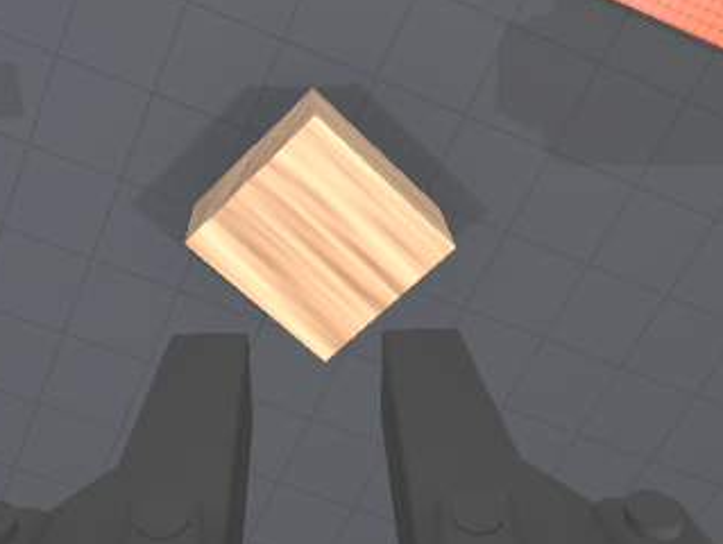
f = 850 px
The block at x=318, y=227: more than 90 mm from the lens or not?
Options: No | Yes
Yes
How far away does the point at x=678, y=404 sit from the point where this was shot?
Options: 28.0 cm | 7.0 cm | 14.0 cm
28.0 cm
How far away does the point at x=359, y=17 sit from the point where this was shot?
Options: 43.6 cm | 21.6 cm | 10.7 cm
21.6 cm
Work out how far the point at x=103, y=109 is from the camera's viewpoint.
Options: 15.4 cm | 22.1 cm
22.1 cm
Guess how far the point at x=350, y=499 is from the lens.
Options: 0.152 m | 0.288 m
0.288 m
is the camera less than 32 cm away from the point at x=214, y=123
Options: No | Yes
Yes
